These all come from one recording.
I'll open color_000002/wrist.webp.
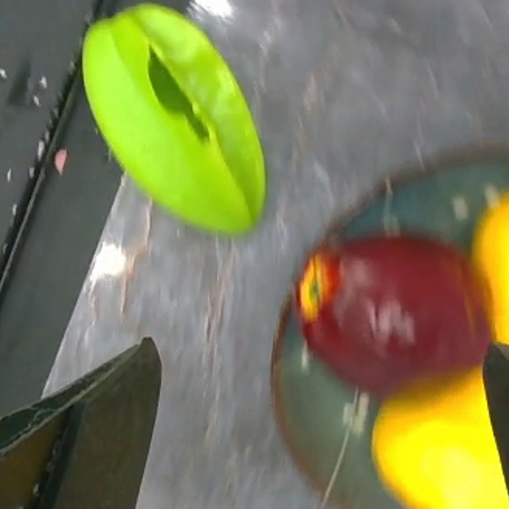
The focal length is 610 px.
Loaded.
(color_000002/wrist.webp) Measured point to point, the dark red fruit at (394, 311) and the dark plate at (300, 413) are 10 cm apart.
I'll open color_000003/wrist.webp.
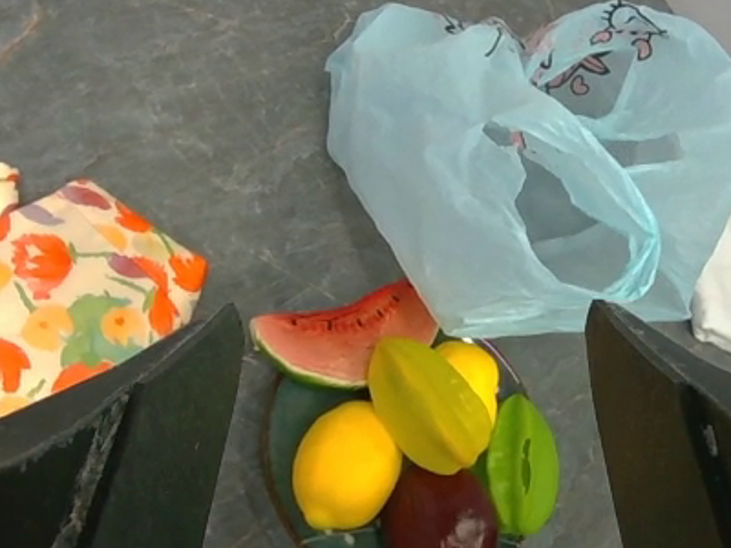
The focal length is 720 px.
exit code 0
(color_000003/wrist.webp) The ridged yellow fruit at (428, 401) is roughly 6 cm across.
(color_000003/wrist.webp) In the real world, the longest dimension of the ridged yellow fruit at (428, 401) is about 10 cm.
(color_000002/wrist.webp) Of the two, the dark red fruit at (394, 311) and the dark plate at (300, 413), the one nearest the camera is the dark red fruit.
